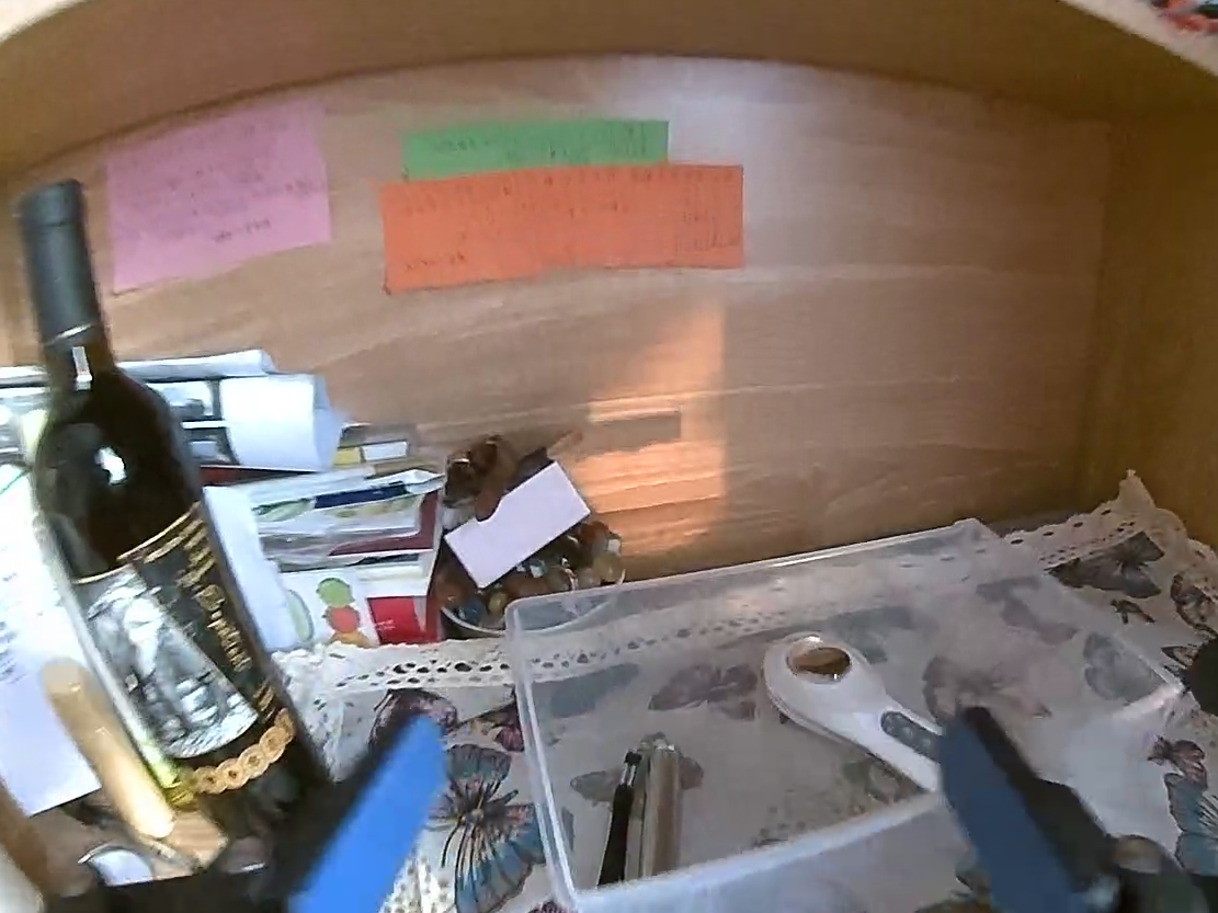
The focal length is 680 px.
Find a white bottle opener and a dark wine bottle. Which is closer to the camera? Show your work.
White bottle opener: pixel (822, 682), depth ≈ 29.5 cm
Dark wine bottle: pixel (116, 479), depth ≈ 16.0 cm
Compare the depths: 16.0 < 29.5
Answer: dark wine bottle
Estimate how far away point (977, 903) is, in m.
0.22
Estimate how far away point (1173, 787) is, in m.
0.25
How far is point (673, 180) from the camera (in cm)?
34.1
